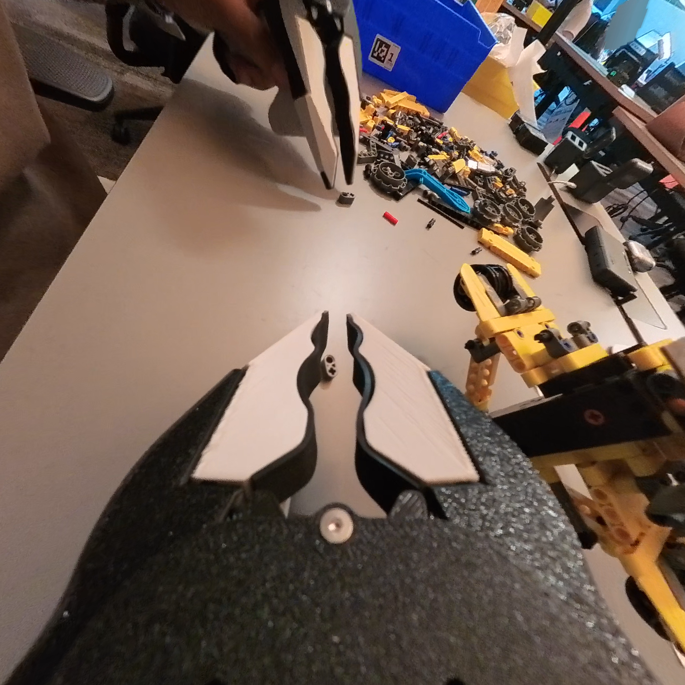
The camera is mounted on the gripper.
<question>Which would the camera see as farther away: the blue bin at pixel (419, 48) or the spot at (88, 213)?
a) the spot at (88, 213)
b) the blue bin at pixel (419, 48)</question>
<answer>b)</answer>
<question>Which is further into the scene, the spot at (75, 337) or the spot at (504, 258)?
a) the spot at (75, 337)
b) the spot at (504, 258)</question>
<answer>b)</answer>
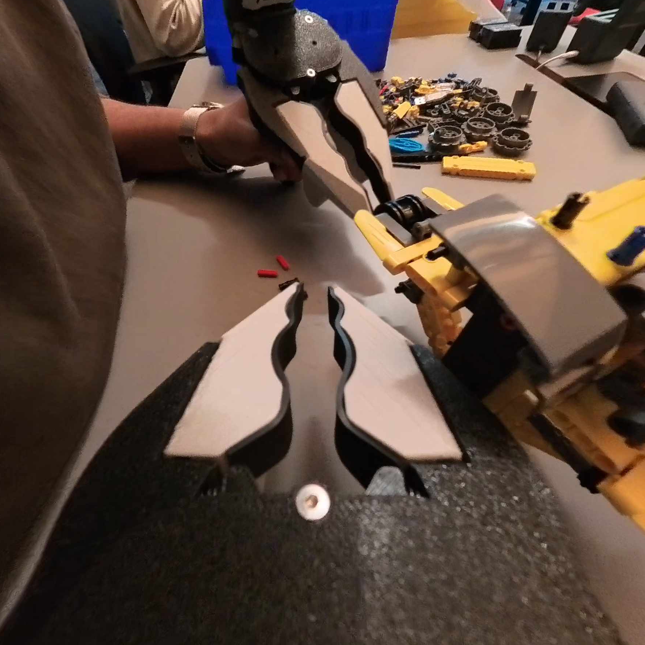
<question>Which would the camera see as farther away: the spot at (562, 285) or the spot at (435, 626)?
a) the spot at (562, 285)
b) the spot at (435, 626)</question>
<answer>a)</answer>
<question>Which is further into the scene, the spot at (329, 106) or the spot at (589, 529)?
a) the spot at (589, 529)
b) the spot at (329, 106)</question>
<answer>b)</answer>
